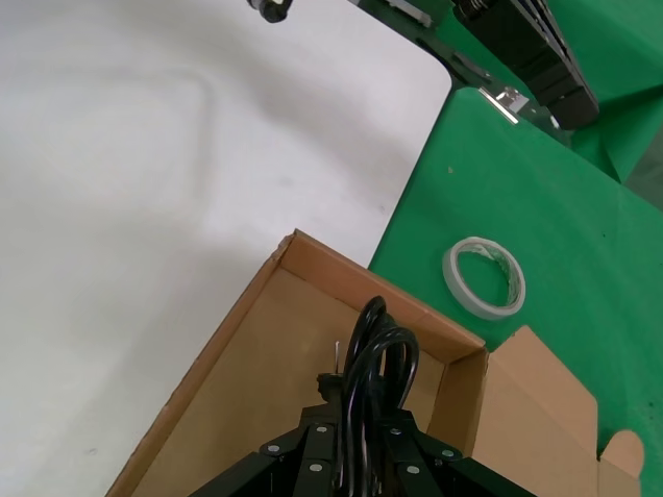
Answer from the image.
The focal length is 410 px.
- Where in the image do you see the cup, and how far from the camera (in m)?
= Not in the image.
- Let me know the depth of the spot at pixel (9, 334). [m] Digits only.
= 0.259
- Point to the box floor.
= (234, 390)
